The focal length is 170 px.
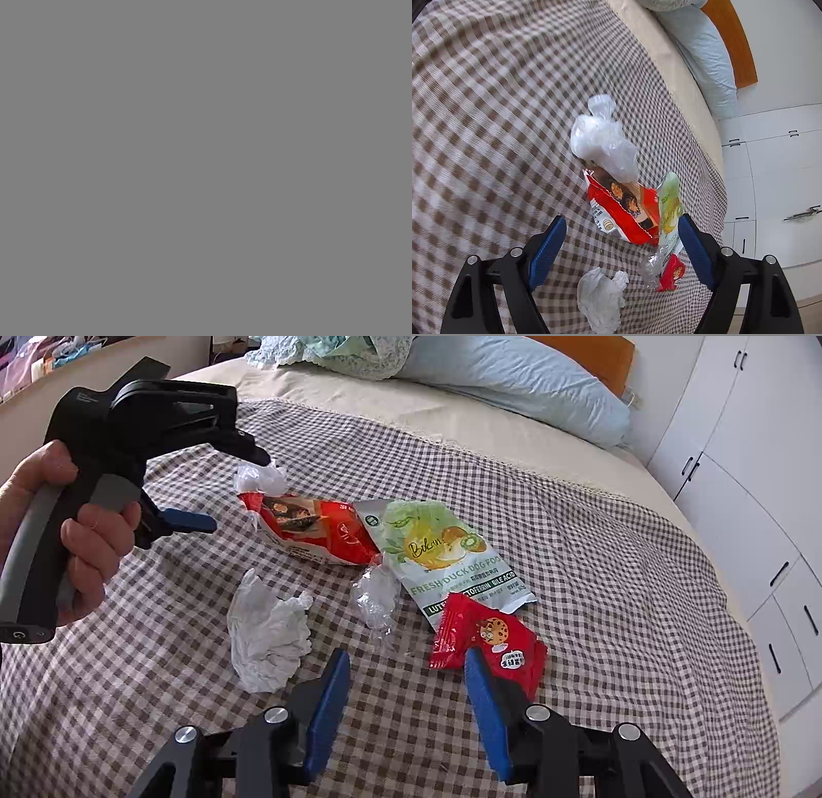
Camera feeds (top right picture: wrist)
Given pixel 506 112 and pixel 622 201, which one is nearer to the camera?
pixel 506 112

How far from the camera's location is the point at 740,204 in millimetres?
1171

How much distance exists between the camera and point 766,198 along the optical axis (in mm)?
1024

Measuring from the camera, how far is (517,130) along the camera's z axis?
10.0cm

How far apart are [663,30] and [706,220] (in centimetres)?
81.7

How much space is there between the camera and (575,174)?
0.471ft

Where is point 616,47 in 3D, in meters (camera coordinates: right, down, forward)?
(-0.003, -0.200, 0.240)

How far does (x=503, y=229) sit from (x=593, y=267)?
0.098 metres

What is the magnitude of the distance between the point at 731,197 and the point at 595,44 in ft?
5.117

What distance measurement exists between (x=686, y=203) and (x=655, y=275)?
19.2 centimetres

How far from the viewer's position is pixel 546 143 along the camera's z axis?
12.1 cm

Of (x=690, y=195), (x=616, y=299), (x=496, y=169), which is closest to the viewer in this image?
(x=496, y=169)

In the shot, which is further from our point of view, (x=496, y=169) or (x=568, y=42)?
(x=568, y=42)

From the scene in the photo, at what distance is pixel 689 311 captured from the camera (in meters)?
0.344

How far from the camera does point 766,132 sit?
1.292 metres

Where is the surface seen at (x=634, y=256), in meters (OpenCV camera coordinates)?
(0.022, 0.117, 0.202)

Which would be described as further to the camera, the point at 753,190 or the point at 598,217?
the point at 753,190

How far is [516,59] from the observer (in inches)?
3.97

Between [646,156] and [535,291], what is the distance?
230 millimetres

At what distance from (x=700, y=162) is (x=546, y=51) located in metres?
0.474

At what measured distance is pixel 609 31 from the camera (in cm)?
23.9

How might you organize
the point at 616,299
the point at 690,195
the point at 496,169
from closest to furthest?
the point at 496,169 → the point at 616,299 → the point at 690,195

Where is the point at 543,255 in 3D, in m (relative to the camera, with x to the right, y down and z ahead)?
(-0.037, 0.044, 0.071)
